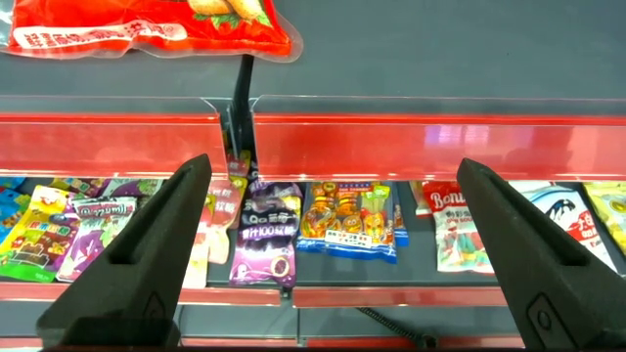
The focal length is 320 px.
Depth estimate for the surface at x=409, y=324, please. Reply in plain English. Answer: Relative to the camera, the surface at x=409, y=324 sits at a depth of 82.3 cm.
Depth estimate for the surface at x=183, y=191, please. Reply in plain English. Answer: Relative to the camera, the surface at x=183, y=191 sits at a depth of 10.0 cm.
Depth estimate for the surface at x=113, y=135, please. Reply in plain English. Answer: Relative to the camera, the surface at x=113, y=135 sits at a depth of 17.8 cm.
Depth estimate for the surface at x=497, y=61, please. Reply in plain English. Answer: Relative to the camera, the surface at x=497, y=61 sits at a depth of 19.2 cm.
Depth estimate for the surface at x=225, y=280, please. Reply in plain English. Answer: Relative to the camera, the surface at x=225, y=280 sits at a depth of 52.1 cm.
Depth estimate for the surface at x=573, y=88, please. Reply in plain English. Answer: Relative to the camera, the surface at x=573, y=88 sits at a depth of 17.8 cm.
